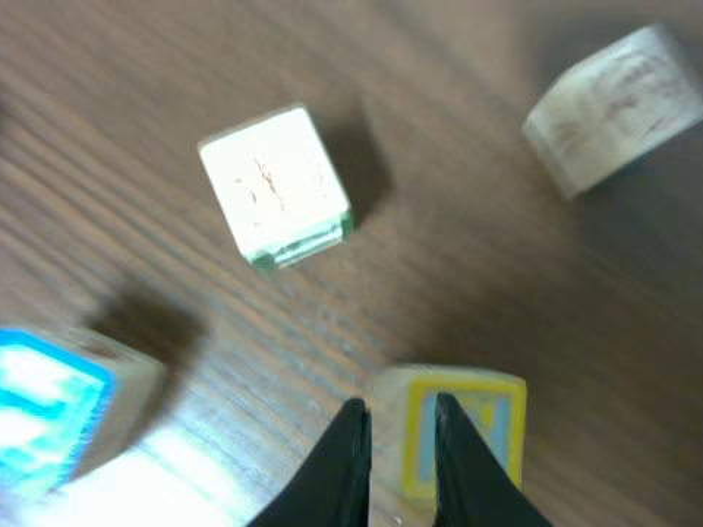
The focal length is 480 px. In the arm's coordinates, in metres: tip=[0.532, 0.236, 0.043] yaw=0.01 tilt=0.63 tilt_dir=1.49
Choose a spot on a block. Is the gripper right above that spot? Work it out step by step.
Block: at (265, 158)
Going straight down, the gripper lands at: (382, 410)
Offset right in the picture ≈ -0.031 m
Offset up in the picture ≈ 0.065 m
Picture right, in the arm's axes = (cos(yaw), sin(yaw)) = (cos(0.01), sin(0.01)) = (1.000, 0.010)
Picture up, in the arm's axes = (-sin(yaw), cos(yaw)) = (-0.010, 1.000)
Move = offset right * picture right + offset up * picture up = -0.031 * (1.000, 0.010) + 0.065 * (-0.010, 1.000) = (-0.032, 0.065) m
Goal = tip + move = (0.532, 0.236) + (-0.032, 0.065) = (0.500, 0.301) m
Length of the move = sqrt((-0.032)^2 + 0.065^2) = 0.072 m
Lined up (within 0.02 m)? 0.072 >= 0.02, so no
